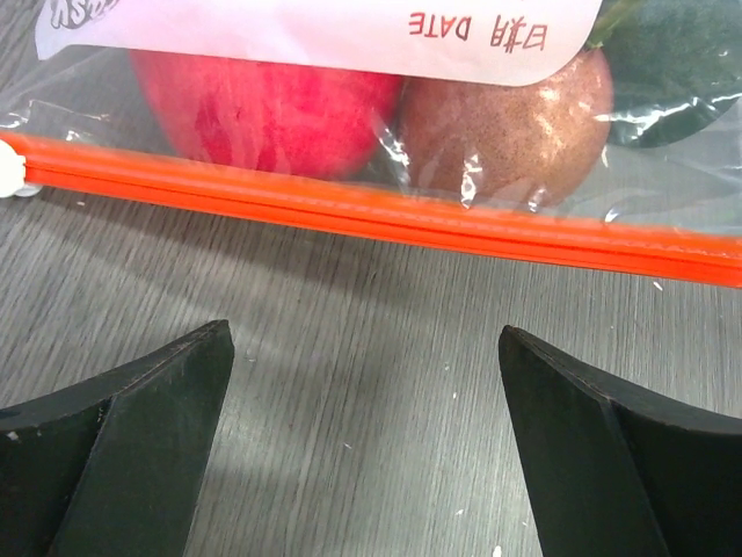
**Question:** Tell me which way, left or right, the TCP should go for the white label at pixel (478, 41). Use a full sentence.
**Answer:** The white label at pixel (478, 41) is positioned to the gripper's right.

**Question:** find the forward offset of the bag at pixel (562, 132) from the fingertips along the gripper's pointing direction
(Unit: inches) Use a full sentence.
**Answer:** Projected onto the approach axis, the distance from the fingertips to the bag at pixel (562, 132) comes to 0.4 inches.

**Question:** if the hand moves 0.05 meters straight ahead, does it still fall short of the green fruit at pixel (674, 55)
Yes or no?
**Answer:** No

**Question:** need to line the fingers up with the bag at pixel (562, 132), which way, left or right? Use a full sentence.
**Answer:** To center on the bag at pixel (562, 132), the arm must translate right.

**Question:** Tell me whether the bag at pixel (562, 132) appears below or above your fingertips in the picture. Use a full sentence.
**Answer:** In the picture, the bag at pixel (562, 132) is above the fingertips.

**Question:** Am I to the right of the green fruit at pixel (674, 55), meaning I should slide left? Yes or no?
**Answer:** No

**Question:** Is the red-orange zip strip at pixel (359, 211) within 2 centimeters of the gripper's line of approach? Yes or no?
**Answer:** No

